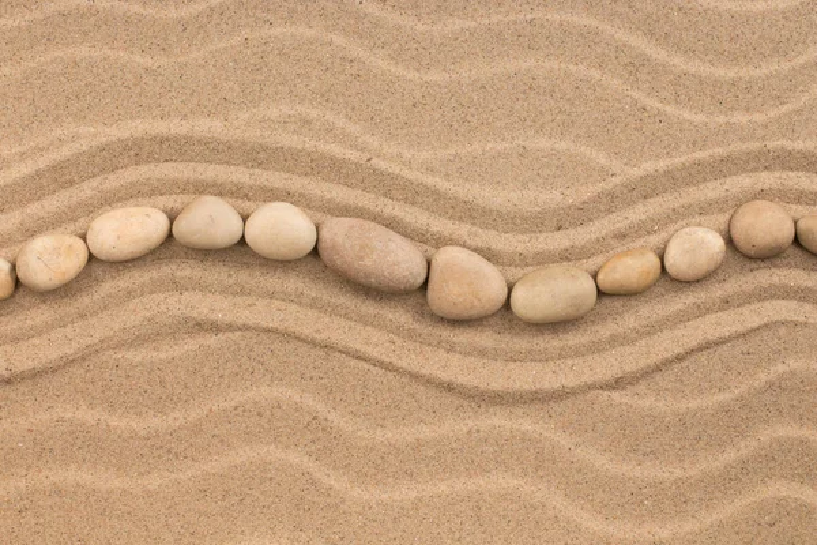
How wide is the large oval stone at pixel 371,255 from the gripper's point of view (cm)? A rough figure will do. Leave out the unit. 3
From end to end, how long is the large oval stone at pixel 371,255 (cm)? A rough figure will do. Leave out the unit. 5
